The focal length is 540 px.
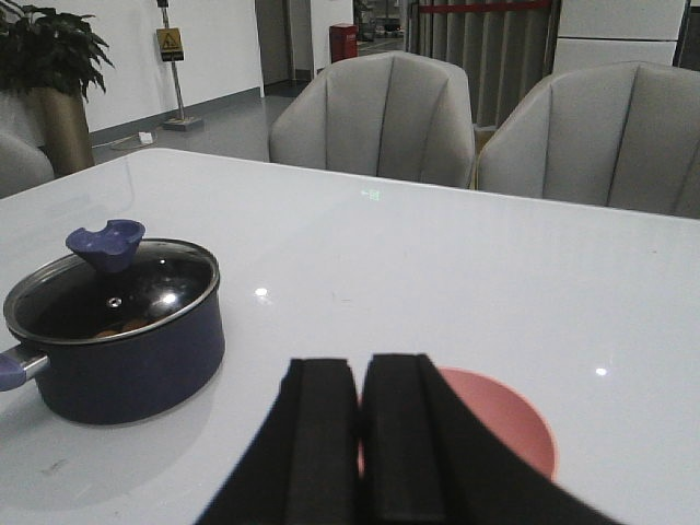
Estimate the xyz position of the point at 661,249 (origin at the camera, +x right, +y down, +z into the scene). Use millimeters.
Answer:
(402, 0, 696)

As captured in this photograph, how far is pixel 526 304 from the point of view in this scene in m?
0.59

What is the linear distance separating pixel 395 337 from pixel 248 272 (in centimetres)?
22.2

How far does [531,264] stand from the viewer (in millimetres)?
671

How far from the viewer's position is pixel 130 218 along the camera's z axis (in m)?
0.84

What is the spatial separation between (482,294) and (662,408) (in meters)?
0.21

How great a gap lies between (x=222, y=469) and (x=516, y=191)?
33.95 inches

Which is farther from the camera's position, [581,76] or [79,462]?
[581,76]

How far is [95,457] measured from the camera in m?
0.42

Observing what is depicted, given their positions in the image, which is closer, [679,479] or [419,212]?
[679,479]

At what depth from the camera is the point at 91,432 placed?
0.44 m

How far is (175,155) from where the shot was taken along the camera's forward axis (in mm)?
1132

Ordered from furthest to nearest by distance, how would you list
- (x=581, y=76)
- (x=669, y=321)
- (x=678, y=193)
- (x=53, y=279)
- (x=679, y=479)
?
1. (x=581, y=76)
2. (x=678, y=193)
3. (x=669, y=321)
4. (x=53, y=279)
5. (x=679, y=479)

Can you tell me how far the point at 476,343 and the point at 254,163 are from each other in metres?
0.68

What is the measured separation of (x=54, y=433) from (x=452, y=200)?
2.072 feet

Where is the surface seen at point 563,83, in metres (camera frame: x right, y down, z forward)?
(0.432, -0.331, 1.081)

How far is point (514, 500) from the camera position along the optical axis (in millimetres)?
69

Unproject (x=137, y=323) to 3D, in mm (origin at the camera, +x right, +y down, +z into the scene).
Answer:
(-162, 56, 417)

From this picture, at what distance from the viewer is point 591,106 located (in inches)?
41.93

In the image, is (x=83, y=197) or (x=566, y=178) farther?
(x=566, y=178)

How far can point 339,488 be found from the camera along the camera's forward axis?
0.252 ft

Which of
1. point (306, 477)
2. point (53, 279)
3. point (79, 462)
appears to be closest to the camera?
point (306, 477)

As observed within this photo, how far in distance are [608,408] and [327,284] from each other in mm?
318
